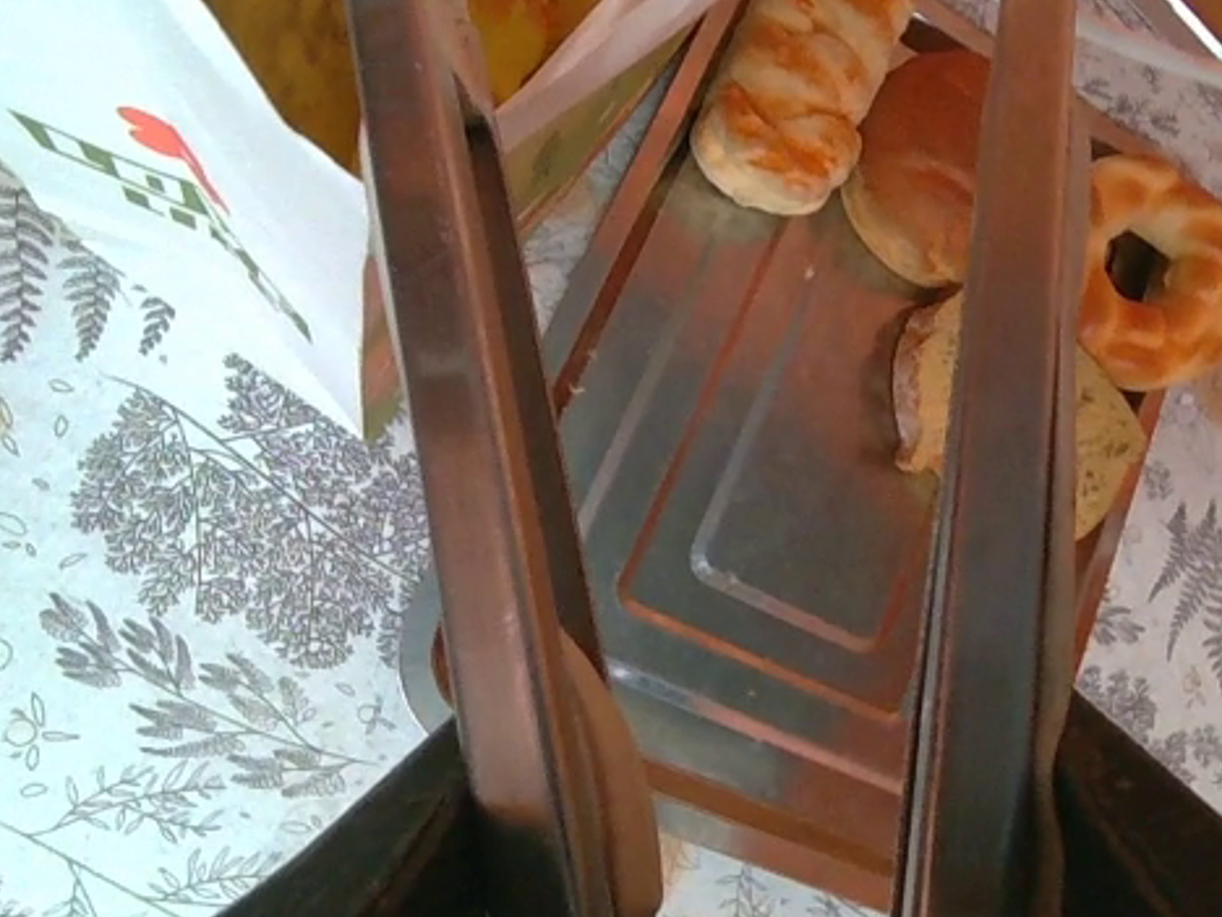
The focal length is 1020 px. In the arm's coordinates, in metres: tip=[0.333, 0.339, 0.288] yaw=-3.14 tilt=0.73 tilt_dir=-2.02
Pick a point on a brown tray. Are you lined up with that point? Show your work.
Brown tray: at (721, 340)
Spot straight below the gripper: (468, 600)
Error right in the picture ≈ 0.092 m
Error up in the picture ≈ 0.097 m
Picture right, in the arm's axes = (cos(yaw), sin(yaw)) = (cos(-3.14), sin(-3.14)) = (-1.000, -0.002)
Picture up, in the arm's axes = (-sin(yaw), cos(yaw)) = (0.002, -1.000)
Move = error right × picture right + error up × picture up = 0.092 × (-1.000, -0.002) + 0.097 × (0.002, -1.000) = (-0.092, -0.097) m
New position = tip + move = (0.333, 0.339) + (-0.092, -0.097) = (0.241, 0.242) m
Length of the move = √((-0.092)² + (-0.097)²) = 0.134 m
Lined up (within 0.02 m)? 0.134 ≥ 0.02, so no
